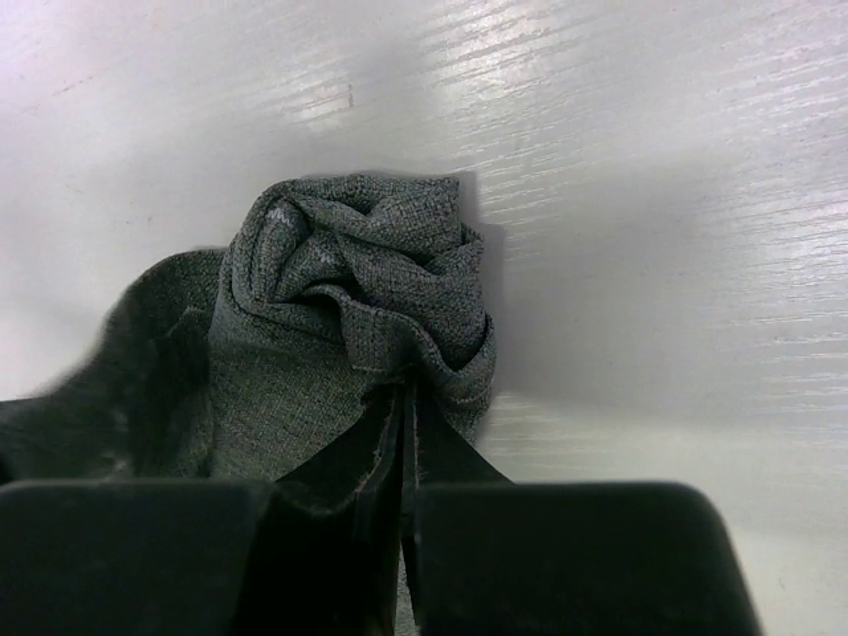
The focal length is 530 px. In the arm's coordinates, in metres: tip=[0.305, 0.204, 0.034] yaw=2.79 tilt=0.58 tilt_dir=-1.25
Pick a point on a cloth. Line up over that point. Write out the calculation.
Cloth: pixel (240, 357)
Where the gripper would land: (418, 376)
Gap right in the image ~ -0.050 m
Gap up in the image ~ 0.006 m
Image right, in the arm's axes = (cos(yaw), sin(yaw)) = (cos(2.79), sin(2.79)) = (-0.939, 0.344)
Image up, in the arm's axes = (-sin(yaw), cos(yaw)) = (-0.344, -0.939)
Move = gap right * image right + gap up * image up = -0.050 * (-0.939, 0.344) + 0.006 * (-0.344, -0.939) = (0.045, -0.023) m
Target = tip + move = (0.305, 0.204) + (0.045, -0.023) = (0.350, 0.181) m
Length of the move = sqrt(0.045**2 + (-0.023)**2) = 0.051 m
Lined up before moving (within 0.02 m)? 0.051 >= 0.02, so no
